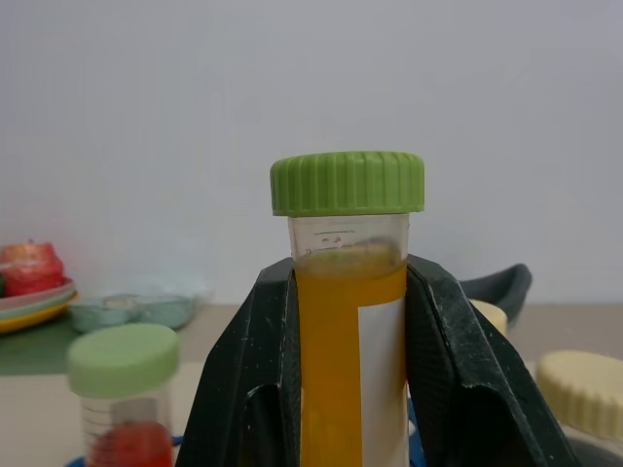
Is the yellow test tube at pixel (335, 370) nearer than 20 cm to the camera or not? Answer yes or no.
Yes
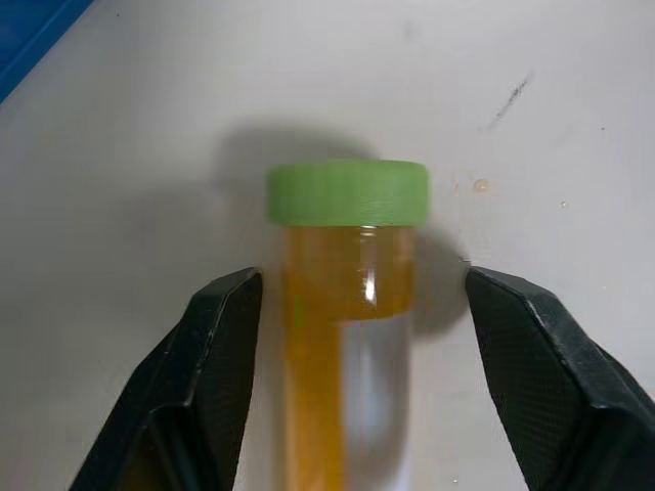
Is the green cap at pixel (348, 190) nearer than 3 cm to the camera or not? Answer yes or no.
No
